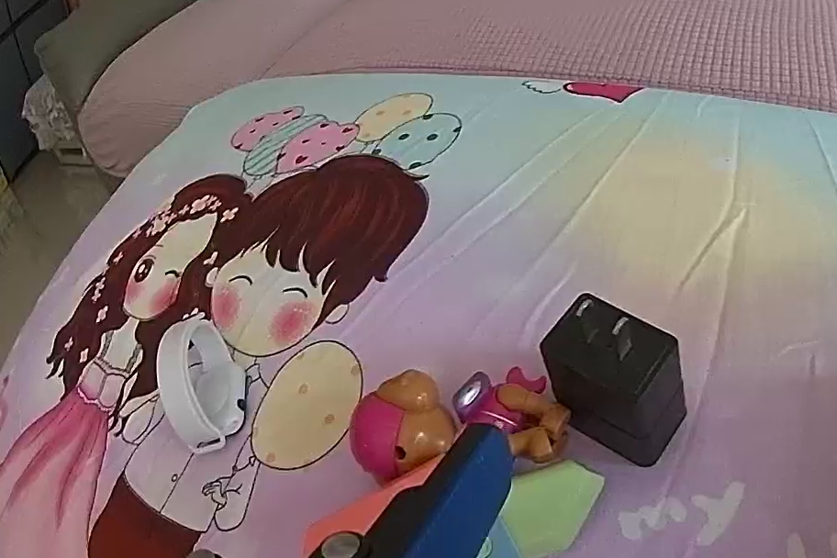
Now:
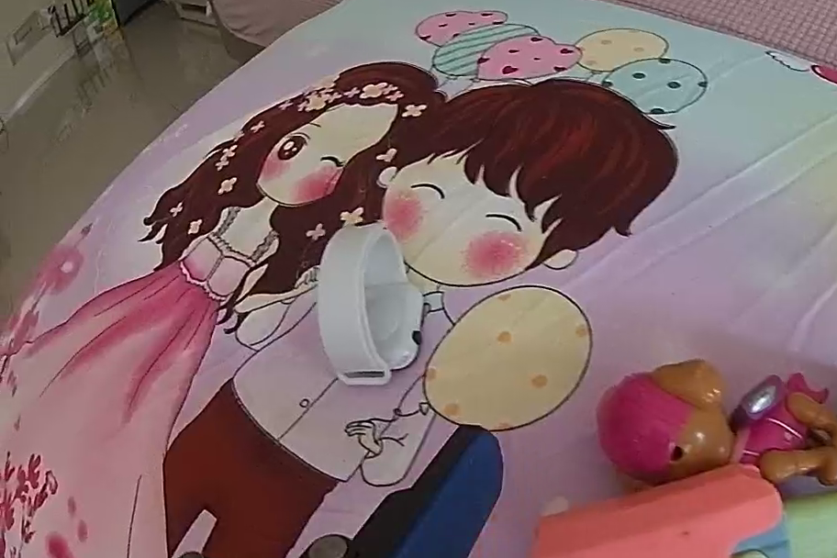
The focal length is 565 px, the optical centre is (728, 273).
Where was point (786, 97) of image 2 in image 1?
[531, 121]
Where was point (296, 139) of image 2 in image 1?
[146, 262]
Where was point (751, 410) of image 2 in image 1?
[461, 405]
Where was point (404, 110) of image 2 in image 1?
[222, 216]
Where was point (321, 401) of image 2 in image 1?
[185, 473]
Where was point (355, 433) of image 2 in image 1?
[209, 492]
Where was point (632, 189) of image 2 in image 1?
[391, 239]
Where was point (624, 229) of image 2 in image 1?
[382, 276]
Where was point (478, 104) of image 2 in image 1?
[275, 197]
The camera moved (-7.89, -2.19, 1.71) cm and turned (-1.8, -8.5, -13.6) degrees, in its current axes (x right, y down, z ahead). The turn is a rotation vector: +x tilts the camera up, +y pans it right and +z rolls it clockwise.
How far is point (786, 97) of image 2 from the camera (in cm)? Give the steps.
Same point in image 1: (531, 121)
Lens distortion: too large to triangulate
Depth by eye ~ 31.2 cm
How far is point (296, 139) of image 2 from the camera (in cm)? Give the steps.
Same point in image 1: (146, 262)
Lens distortion: too large to triangulate
Depth by eye ~ 24.9 cm
